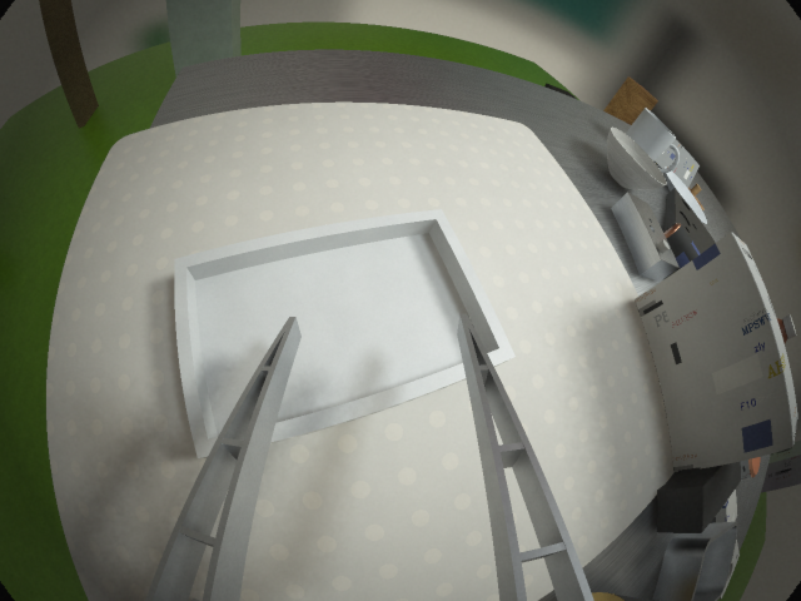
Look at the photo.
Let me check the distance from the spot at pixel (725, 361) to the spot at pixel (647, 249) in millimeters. 156 millimeters
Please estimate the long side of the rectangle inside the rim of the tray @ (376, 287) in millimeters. 150 millimeters
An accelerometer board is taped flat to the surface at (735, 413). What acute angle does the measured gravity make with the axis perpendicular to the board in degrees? 90°
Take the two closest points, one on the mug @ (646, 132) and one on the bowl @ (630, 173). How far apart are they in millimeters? 100 millimeters
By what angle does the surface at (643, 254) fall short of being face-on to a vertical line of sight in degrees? 90°
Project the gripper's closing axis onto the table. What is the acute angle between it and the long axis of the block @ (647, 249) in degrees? 89°
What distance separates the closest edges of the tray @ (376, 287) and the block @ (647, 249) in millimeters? 238 millimeters
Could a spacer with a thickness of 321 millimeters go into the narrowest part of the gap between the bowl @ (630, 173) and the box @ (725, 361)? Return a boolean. false
